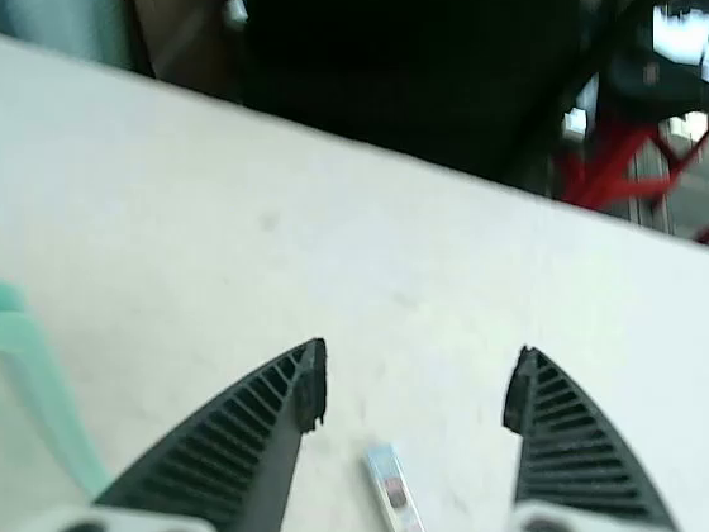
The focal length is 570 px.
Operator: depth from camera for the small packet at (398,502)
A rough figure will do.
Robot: Approx. 13 inches.
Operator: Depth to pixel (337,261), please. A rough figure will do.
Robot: Approx. 16 inches.
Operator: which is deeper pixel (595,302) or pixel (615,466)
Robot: Pixel (595,302).
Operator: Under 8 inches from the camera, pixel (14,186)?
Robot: No.
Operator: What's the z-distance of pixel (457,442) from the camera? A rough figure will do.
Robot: Approx. 14 inches.
